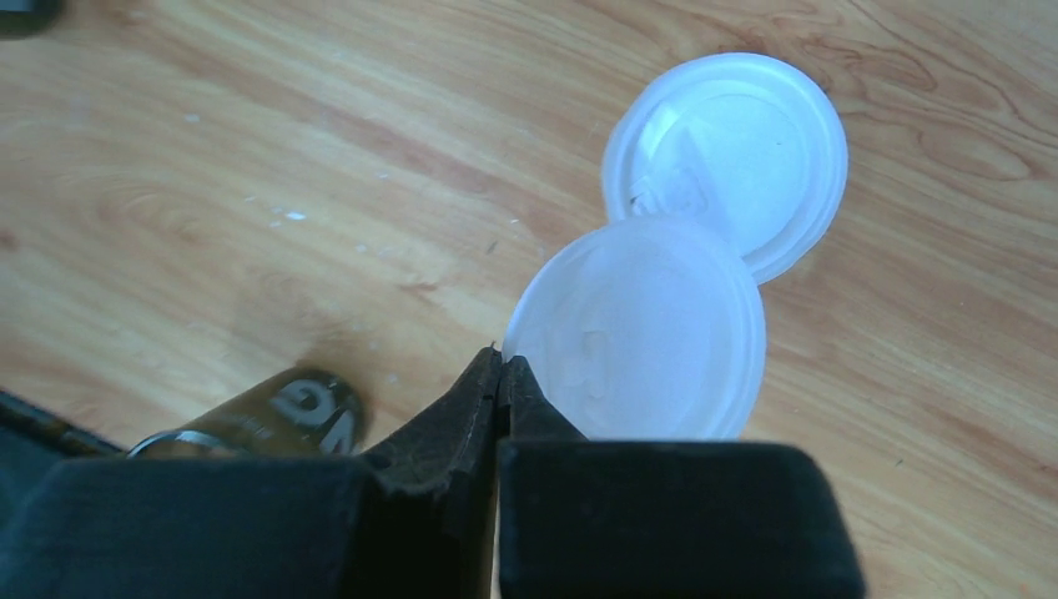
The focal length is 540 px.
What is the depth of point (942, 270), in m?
0.228
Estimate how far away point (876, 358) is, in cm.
24.5
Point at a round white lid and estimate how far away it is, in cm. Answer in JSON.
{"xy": [725, 155], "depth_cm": 22.0}
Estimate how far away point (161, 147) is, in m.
0.279
